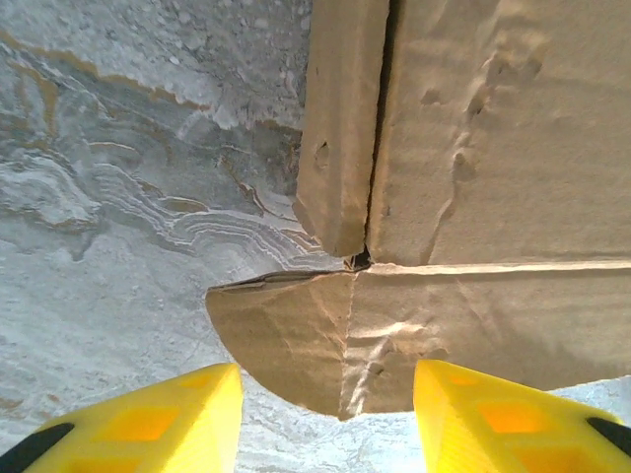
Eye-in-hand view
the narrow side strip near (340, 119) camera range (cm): 10.1
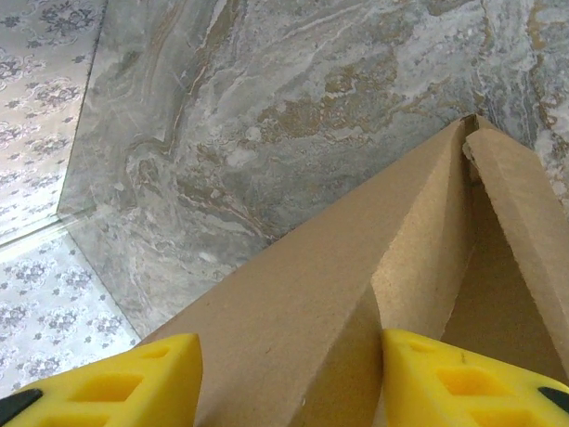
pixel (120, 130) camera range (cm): 43.0
